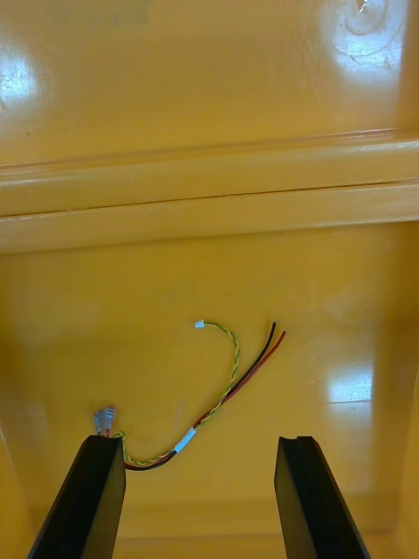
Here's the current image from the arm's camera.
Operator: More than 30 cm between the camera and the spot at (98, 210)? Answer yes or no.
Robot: no
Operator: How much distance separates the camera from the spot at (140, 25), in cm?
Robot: Roughly 16.9 cm.
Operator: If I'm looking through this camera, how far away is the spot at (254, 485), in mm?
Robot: That's 271 mm.
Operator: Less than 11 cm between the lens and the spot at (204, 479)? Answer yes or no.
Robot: no
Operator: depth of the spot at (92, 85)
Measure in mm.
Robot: I'd estimate 178 mm.
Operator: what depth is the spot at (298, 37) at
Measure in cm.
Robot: Maybe 17.0 cm.
